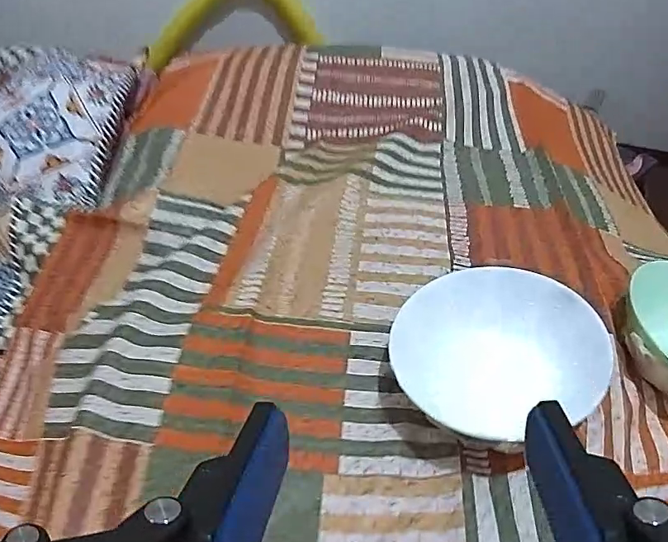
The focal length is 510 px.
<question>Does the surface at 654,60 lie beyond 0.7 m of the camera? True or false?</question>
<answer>true</answer>
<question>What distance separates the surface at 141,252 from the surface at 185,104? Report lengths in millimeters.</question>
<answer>268 mm</answer>
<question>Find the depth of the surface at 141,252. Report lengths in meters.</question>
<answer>0.463 m</answer>
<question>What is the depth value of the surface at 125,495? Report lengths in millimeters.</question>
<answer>269 mm</answer>
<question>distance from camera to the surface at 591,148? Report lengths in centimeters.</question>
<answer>68.2 cm</answer>
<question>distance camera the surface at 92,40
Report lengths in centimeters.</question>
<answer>125.1 cm</answer>
